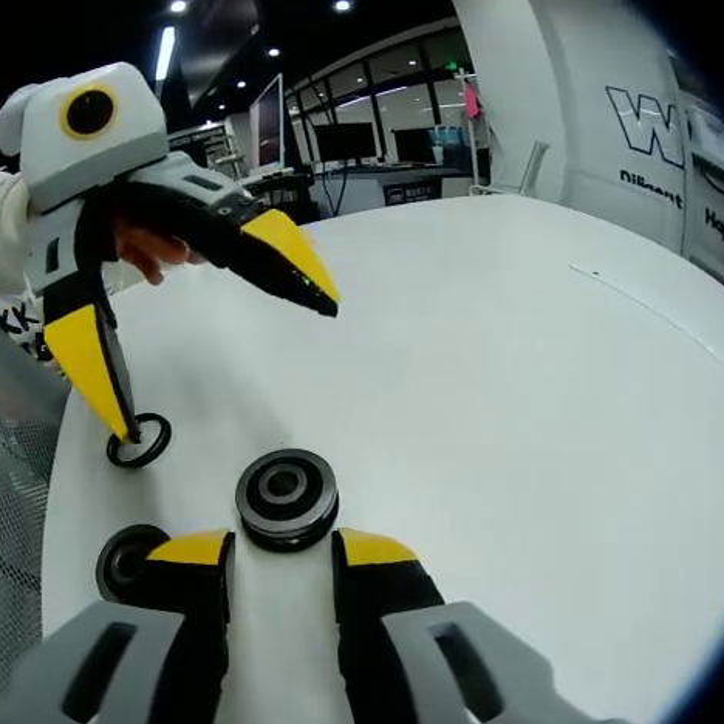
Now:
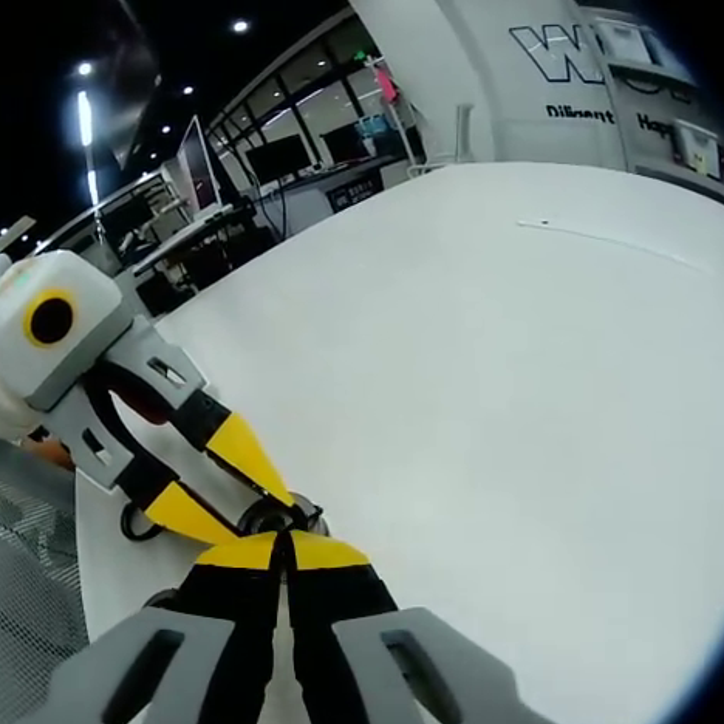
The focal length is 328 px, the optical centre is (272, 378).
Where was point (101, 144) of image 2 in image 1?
[174, 81]
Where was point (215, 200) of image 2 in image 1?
[278, 160]
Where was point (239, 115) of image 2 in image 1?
[317, 89]
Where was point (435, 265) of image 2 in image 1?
[485, 277]
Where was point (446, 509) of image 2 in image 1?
[460, 510]
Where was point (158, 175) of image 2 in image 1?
[221, 127]
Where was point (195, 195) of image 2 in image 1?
[257, 151]
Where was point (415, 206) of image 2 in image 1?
[474, 220]
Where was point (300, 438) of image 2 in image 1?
[322, 401]
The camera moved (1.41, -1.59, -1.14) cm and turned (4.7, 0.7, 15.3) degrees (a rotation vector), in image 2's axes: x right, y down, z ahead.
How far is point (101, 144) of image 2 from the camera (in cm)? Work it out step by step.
Same point in image 1: (174, 81)
Lens distortion: too large to triangulate
Depth by eye ~ 305.3 cm
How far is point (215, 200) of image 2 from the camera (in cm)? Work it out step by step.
Same point in image 1: (278, 160)
Lens distortion: too large to triangulate
Depth by eye ~ 67.6 cm
